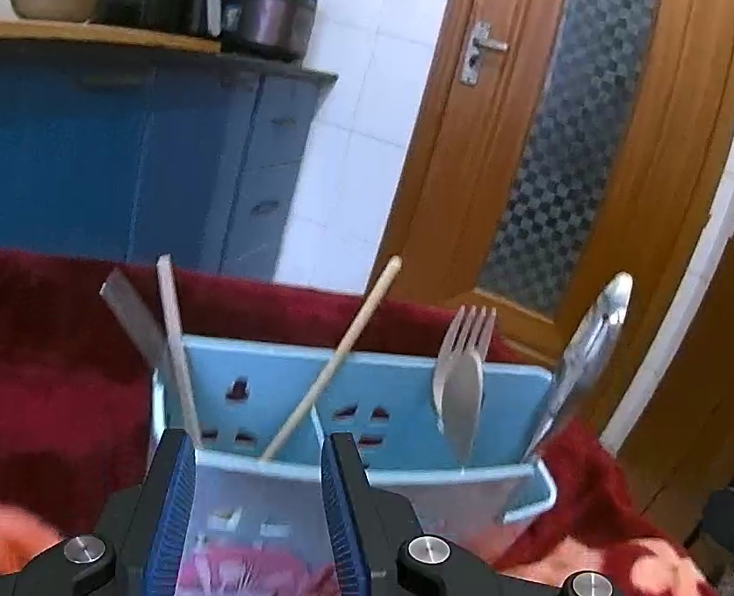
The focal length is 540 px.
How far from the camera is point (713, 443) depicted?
980 millimetres

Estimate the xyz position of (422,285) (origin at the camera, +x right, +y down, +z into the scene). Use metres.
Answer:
(0.164, -0.036, 1.590)

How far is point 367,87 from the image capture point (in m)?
1.452

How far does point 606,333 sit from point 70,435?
0.949 ft

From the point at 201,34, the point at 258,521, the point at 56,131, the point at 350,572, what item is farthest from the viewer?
the point at 201,34

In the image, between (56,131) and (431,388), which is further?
(56,131)

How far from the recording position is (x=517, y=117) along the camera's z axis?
1.377m

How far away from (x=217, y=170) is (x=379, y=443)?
95.7 cm

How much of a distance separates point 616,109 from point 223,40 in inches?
41.24

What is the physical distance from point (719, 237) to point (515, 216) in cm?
61.0

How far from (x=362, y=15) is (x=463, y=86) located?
0.346 metres

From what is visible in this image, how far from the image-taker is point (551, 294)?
1.515 metres

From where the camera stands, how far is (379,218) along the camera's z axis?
157.0 cm

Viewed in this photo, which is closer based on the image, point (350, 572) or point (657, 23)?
point (350, 572)

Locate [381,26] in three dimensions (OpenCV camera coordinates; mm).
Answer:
(67, -752, 1385)

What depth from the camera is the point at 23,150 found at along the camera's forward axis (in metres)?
0.567

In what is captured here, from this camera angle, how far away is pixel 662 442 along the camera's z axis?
121.2 cm

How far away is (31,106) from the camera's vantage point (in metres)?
0.550

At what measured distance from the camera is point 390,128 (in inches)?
58.08

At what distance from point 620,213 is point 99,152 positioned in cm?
128.5

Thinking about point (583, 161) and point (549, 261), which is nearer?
point (583, 161)

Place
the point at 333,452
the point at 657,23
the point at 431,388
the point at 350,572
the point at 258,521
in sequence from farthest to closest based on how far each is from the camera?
the point at 657,23 > the point at 431,388 > the point at 258,521 > the point at 333,452 > the point at 350,572

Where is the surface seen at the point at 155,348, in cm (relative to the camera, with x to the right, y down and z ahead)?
(-7.3, 1.8, 17.8)
